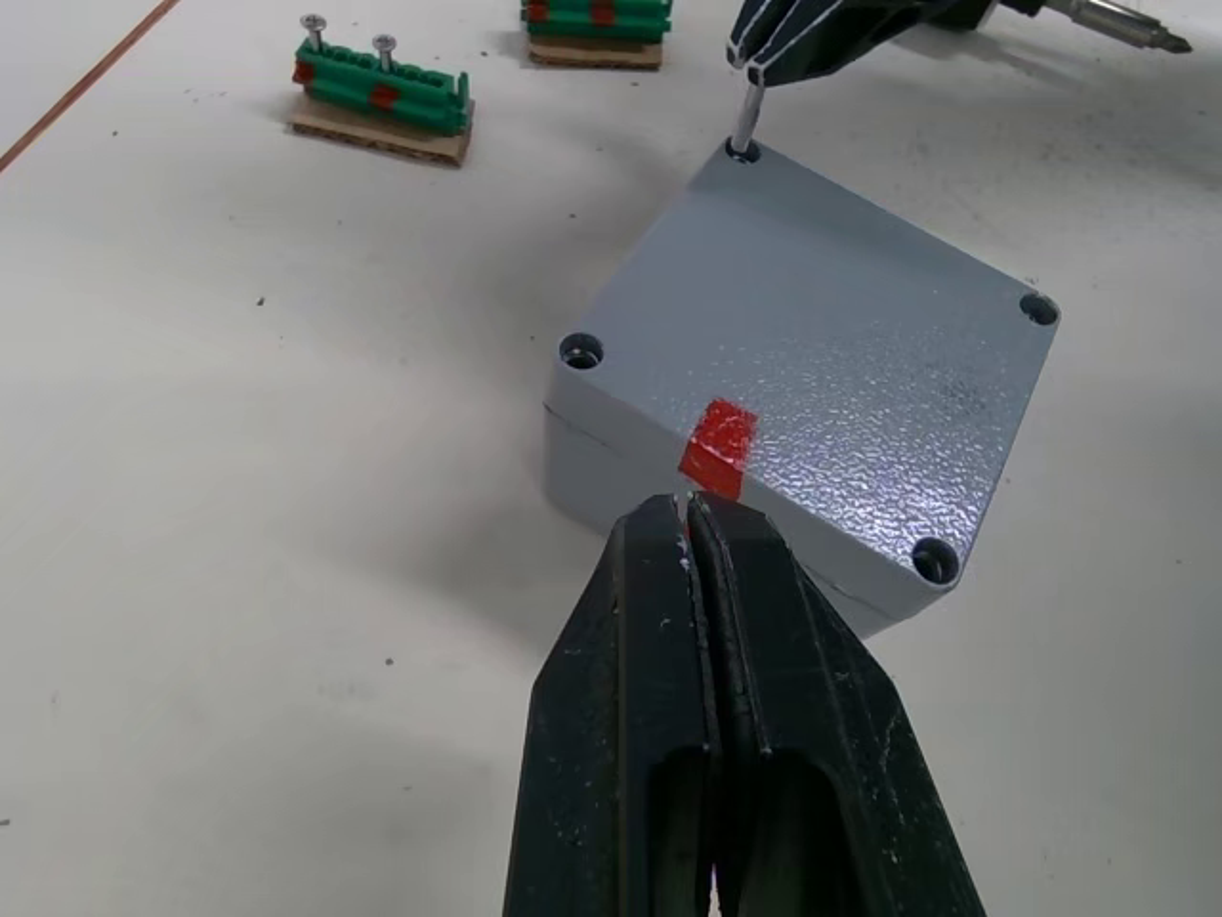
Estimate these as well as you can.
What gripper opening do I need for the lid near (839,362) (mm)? ~76 mm.
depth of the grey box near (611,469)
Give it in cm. ~14.5 cm.
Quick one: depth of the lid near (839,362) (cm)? ~13.7 cm.
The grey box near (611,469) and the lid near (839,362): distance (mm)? ~46 mm.
